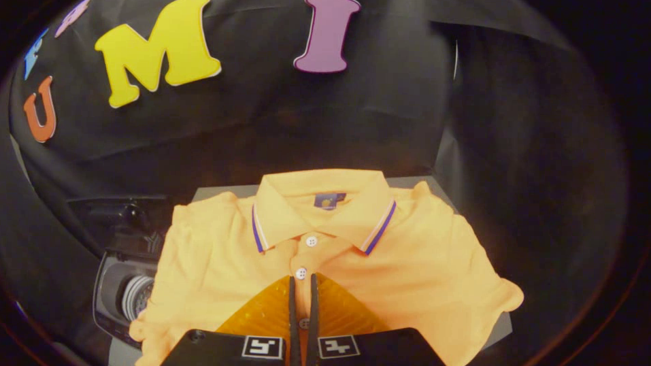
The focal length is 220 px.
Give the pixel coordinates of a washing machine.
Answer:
(126, 295)

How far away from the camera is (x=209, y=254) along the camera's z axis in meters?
0.210

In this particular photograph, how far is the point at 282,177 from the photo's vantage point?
27.2cm

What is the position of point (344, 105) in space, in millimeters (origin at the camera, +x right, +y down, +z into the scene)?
(58, -253, 591)

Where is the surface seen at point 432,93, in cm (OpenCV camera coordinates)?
(29.9, -28.0, 49.8)

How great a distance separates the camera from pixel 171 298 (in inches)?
5.86

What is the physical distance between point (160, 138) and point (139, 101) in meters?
0.157

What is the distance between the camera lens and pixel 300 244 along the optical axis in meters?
0.218

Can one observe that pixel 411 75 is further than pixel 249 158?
No

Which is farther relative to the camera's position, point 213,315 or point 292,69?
point 292,69

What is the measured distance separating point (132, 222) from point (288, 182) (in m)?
0.334

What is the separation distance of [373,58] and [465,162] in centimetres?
40.0

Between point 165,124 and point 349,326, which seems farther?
point 165,124

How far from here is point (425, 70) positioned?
0.460 meters

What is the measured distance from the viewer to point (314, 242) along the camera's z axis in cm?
21.8

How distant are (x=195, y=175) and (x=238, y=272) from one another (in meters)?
0.572

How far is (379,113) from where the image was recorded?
1.951ft

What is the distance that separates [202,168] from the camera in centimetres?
62.1

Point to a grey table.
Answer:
(501, 330)

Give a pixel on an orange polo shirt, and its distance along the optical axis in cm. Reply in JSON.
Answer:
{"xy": [409, 262], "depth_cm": 20.0}
